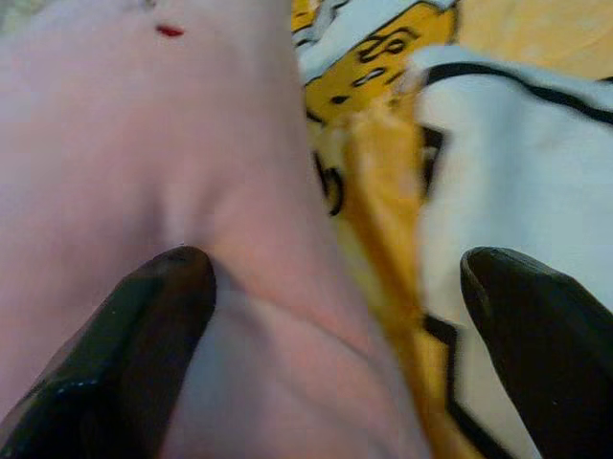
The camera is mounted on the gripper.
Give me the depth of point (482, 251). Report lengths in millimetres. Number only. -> 97
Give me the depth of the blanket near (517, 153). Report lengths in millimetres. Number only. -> 131
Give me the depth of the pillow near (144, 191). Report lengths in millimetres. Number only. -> 102
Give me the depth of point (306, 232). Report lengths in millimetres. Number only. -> 108
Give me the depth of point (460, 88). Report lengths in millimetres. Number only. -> 146
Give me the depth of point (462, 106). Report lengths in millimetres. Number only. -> 141
